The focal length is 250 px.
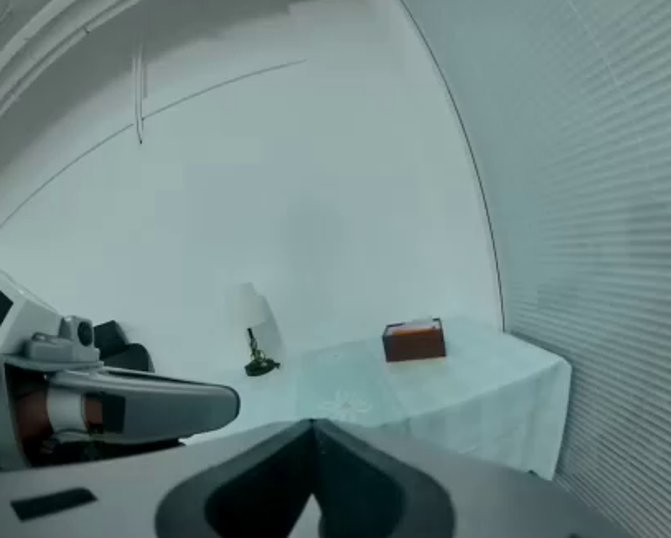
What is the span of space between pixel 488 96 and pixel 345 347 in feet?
3.43

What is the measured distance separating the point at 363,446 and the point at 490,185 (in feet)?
3.05

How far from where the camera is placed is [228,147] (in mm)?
1028

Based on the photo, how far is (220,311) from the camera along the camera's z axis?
3.385 ft

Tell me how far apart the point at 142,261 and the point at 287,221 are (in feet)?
2.40

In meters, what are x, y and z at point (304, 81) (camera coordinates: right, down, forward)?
(-0.134, -0.902, 1.054)

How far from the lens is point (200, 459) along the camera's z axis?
0.06 metres

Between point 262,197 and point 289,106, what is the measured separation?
1.494ft

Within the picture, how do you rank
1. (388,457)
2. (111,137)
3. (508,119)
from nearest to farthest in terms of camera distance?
(388,457) → (508,119) → (111,137)

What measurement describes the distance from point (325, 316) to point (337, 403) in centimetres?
48.7

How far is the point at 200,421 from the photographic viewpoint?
0.11 m

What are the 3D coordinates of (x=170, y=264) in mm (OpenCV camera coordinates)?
(-756, -31, 1010)

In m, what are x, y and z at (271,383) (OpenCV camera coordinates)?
(-0.226, 0.407, 0.809)

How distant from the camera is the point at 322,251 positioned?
106.7 centimetres

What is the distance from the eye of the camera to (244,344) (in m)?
1.04

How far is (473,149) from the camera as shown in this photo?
80.0 cm

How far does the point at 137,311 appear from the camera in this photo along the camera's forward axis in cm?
99.5

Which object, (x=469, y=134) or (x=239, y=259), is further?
(x=239, y=259)

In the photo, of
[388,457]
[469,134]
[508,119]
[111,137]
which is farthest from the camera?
[111,137]

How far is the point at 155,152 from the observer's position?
3.277 ft

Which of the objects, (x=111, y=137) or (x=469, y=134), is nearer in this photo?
(x=469, y=134)

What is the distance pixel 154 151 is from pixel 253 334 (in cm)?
102.2

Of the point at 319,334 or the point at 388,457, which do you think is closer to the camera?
the point at 388,457
